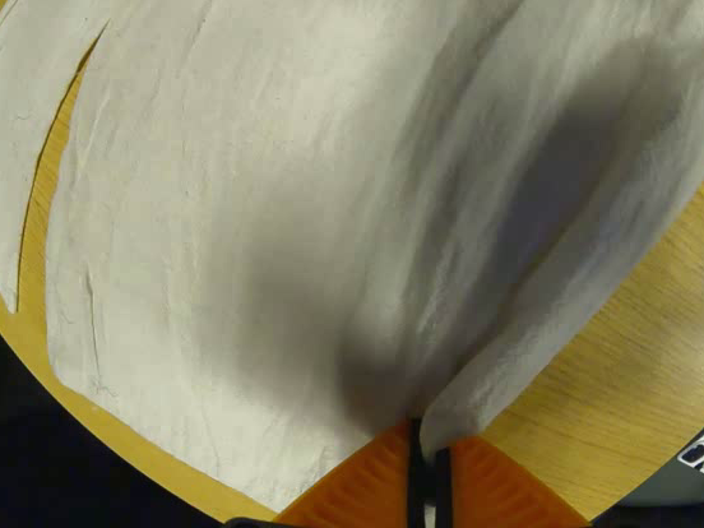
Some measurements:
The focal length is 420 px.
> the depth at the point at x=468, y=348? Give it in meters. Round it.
roughly 0.13 m
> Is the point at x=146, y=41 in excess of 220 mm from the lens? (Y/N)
N
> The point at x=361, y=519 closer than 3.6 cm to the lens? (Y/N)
N
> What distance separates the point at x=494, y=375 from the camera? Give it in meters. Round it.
roughly 0.12 m
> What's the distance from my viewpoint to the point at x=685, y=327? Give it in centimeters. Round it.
roughly 10 cm
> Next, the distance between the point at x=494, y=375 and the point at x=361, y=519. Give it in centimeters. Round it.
roughly 7 cm
